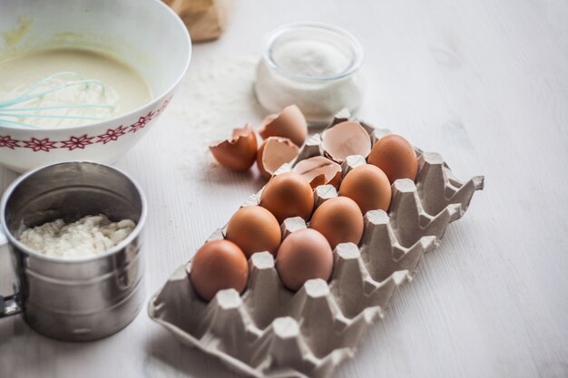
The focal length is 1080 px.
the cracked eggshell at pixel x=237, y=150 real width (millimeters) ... 40
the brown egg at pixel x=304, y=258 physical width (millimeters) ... 44
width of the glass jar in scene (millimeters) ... 97
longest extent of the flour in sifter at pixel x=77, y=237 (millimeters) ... 86
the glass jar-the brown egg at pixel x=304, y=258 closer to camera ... brown egg
